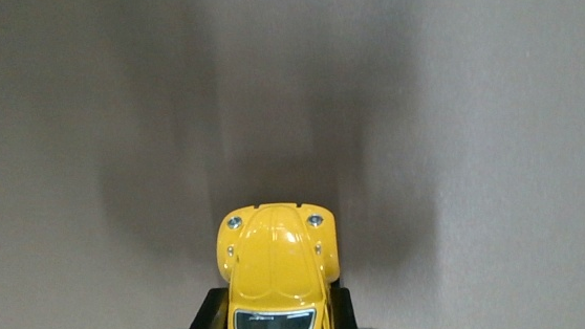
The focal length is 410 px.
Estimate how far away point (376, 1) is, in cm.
15.3
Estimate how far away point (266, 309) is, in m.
0.128
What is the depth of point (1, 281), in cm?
18.2
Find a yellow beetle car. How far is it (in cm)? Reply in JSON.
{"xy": [277, 247], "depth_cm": 13.5}
